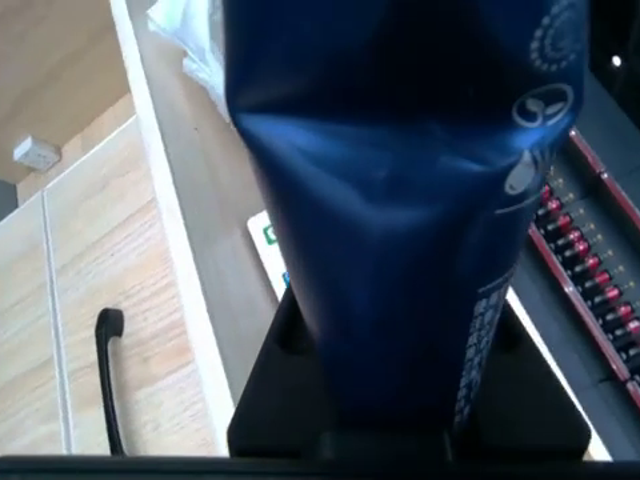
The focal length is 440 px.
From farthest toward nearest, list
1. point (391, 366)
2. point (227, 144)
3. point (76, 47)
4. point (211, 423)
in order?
point (76, 47)
point (227, 144)
point (211, 423)
point (391, 366)

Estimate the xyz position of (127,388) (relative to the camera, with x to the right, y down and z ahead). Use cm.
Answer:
(-13.8, 10.7, 32.5)

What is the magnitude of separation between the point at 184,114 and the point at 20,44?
916 millimetres

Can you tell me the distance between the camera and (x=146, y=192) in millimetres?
363

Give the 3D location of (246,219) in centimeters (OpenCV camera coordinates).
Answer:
(-6.9, -2.0, 42.2)

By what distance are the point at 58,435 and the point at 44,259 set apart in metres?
0.157

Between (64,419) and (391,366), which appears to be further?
(64,419)

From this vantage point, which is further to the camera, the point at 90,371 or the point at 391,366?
the point at 90,371

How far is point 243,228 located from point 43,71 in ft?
3.389

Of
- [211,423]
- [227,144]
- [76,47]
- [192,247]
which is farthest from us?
[76,47]

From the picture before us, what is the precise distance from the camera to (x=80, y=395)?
351mm

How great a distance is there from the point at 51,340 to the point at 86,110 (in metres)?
1.066

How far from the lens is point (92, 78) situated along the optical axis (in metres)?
1.184

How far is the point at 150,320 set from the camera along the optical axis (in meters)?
0.328

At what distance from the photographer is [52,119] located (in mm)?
1250

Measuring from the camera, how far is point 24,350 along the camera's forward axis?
1.328 feet

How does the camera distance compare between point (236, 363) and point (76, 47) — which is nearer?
point (236, 363)

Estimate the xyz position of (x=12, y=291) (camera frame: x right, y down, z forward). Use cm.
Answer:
(-29.2, 4.9, 43.7)

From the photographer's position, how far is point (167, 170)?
1.193 ft

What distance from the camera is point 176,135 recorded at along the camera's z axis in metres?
0.401

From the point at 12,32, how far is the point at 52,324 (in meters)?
0.971

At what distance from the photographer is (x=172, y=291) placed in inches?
12.76
